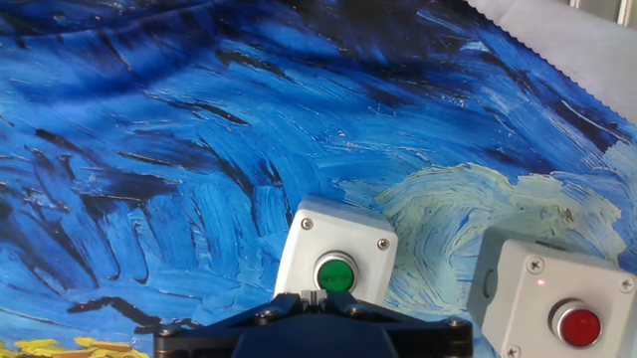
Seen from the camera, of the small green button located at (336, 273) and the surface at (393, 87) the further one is the surface at (393, 87).
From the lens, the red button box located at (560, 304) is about 29 cm away.
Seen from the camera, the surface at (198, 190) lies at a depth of 37 cm.
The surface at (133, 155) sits 37 cm from the camera.
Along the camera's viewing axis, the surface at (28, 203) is 37 cm out.
